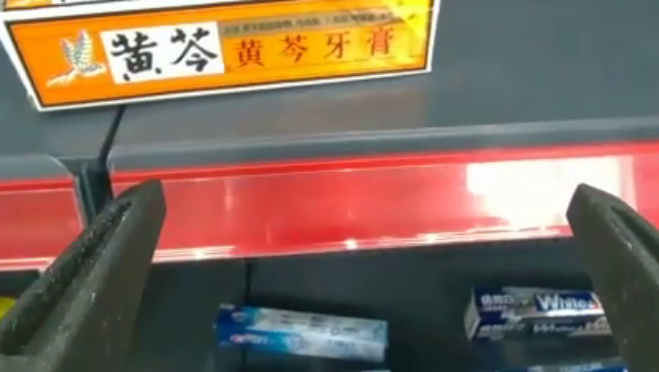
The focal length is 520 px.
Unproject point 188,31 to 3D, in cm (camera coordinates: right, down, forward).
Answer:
(-6.6, -7.2, 24.6)

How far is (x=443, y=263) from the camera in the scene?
685 millimetres

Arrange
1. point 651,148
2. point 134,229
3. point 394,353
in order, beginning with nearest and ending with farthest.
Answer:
point 134,229 < point 651,148 < point 394,353

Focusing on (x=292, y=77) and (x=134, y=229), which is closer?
(x=134, y=229)

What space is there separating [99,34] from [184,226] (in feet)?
0.317

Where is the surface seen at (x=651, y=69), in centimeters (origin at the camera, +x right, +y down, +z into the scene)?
(16.4, -5.9, 26.9)

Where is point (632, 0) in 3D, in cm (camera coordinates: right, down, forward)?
(19.0, -11.6, 33.5)

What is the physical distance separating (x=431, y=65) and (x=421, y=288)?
42.9 centimetres

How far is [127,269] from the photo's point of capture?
0.104 metres

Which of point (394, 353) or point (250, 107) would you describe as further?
point (394, 353)

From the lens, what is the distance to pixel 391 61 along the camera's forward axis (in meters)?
0.271

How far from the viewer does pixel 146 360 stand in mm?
581

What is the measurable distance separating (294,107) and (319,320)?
375mm

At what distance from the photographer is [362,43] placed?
26.3 cm

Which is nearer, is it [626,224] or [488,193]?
[626,224]

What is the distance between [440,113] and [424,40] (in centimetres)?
4.6

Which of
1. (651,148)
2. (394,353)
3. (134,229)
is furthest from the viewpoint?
(394,353)

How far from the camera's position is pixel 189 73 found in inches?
10.26

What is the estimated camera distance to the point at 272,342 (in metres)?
0.582

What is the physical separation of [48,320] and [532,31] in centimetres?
29.9

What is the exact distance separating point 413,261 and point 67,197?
51.6 centimetres

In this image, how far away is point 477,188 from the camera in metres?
0.235

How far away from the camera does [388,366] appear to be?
577mm
